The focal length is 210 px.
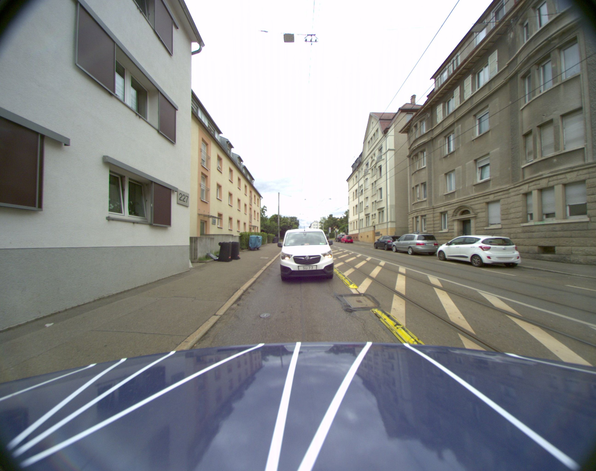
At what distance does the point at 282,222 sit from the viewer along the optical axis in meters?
46.6

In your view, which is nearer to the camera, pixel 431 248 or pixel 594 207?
pixel 594 207

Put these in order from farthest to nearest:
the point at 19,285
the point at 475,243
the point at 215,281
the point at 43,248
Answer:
the point at 475,243, the point at 215,281, the point at 43,248, the point at 19,285

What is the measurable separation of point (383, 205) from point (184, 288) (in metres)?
28.4

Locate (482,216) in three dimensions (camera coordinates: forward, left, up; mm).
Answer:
(14138, -12415, 1456)

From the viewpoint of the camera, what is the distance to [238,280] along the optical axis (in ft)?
24.5

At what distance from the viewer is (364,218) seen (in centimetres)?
3847

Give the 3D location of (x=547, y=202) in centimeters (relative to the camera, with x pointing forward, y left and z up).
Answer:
(1024, -1215, 173)

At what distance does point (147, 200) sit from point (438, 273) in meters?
10.4

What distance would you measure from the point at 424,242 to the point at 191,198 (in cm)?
1629

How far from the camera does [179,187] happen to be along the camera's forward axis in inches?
297

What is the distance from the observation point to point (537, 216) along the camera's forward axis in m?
10.6

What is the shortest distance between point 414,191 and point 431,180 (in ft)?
7.59

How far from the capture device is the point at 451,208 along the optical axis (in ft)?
56.0

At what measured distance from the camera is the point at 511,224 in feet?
39.7

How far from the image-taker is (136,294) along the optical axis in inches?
214

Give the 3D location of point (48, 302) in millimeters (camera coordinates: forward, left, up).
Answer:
(3585, 4288, -1105)

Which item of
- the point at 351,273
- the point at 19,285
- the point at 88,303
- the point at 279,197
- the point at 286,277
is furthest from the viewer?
the point at 279,197

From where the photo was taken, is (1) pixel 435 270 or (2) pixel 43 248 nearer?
(2) pixel 43 248

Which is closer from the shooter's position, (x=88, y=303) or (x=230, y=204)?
(x=88, y=303)

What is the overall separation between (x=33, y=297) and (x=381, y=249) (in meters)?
21.7

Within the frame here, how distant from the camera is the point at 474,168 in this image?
1490 centimetres

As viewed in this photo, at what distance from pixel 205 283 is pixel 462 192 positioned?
735 inches
